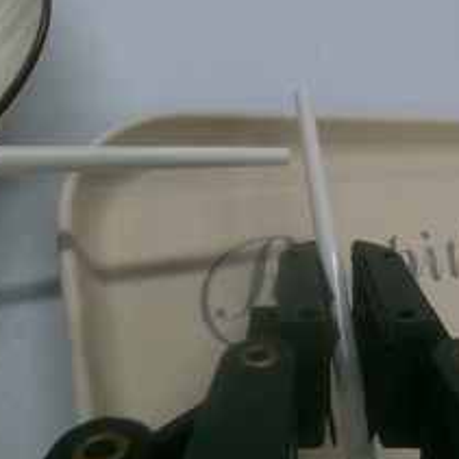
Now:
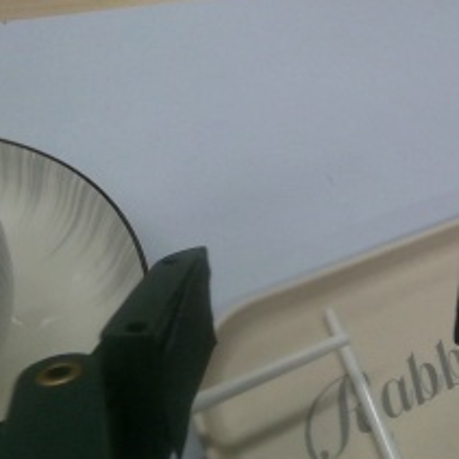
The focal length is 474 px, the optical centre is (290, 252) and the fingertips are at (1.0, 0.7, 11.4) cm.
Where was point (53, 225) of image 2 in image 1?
out of view
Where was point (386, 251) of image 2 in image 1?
[360, 121]
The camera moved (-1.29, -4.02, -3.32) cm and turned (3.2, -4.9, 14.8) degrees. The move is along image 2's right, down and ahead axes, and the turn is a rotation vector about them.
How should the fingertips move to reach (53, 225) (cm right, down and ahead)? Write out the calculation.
Match in image 1: out of view, so can't triangulate
Depth by eye ≈ 17.7 cm
Right of the camera = (x − centre x) × depth ÷ focal length = (53 − 290) × 17.7 ÷ 474 = -8.8 cm
Down from the camera = (y − centre y) × depth ÷ focal length = (225 − 252) × 17.7 ÷ 474 = -1.0 cm
From the fingertips = (right, down, depth) − fingertips = (-8.8, -1.0, 17.7) − (1.0, 0.7, 11.4) = (-9.8, -1.7, 6.3) cm
If I closed now, would that point be between the fingertips? no
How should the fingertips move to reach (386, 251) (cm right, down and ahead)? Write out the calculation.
Match in image 1: (360, 121)
Lens distortion: small
Corrected for the turn = (360, 121) rotated by (-3.2, 4.9, -14.8) degrees = (368, 129)
Shift in y = 129 − 251 = -122 px
Pixels from centre = 129 − 252 = -123 px
Depth = (focal length × move down − pixels from centre × move ahead) ÷ shift = (474 × (-4.02) − (-123) × (-3.32)) ÷ (-122) = (-1905.48 − 408.36) ÷ (-122) = -2313.84 ÷ (-122) = 19.0 cm
Right of the camera = (x − centre x) × depth ÷ focal length = (386 − 290) × 19.0 ÷ 474 = 3.8 cm
Down from the camera = (y − centre y) × depth ÷ focal length = (251 − 252) × 19.0 ÷ 474 = 0.0 cm
From the fingertips = (right, down, depth) − fingertips = (3.8, 0.0, 19.0) − (1.0, 0.7, 11.4) = (2.8, -0.7, 7.6) cm
If I closed now, would that point be between the fingertips? no
